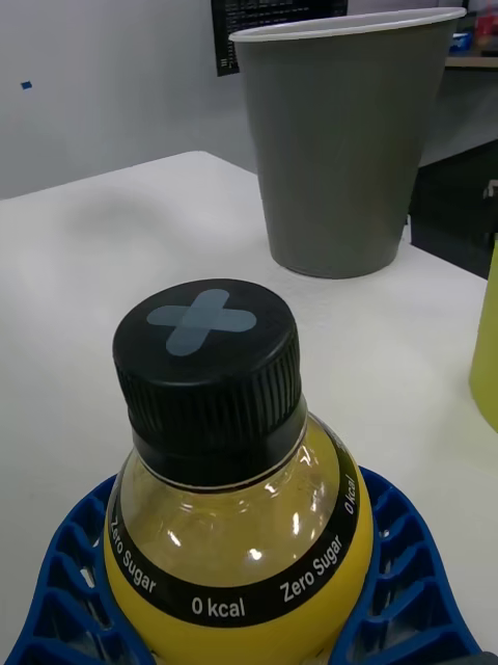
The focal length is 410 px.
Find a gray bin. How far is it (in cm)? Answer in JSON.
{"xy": [336, 157], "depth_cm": 36.7}
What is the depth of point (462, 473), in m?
0.267
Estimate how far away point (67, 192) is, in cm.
79.8
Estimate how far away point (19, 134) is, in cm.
146.4
